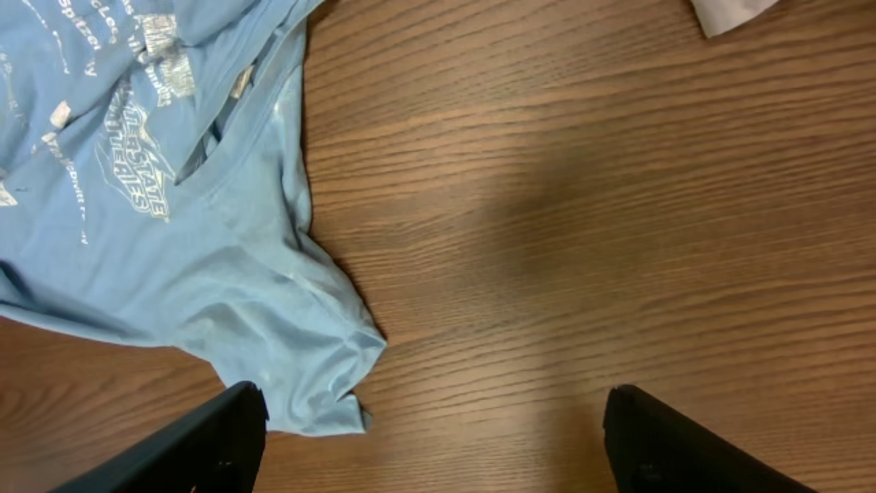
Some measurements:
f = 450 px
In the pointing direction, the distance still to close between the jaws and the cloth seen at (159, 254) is 27 cm.
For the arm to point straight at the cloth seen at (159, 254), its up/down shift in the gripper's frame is 9 cm down.
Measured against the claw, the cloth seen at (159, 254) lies left.
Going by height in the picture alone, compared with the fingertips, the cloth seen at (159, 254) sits higher.
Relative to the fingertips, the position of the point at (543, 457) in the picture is lower.
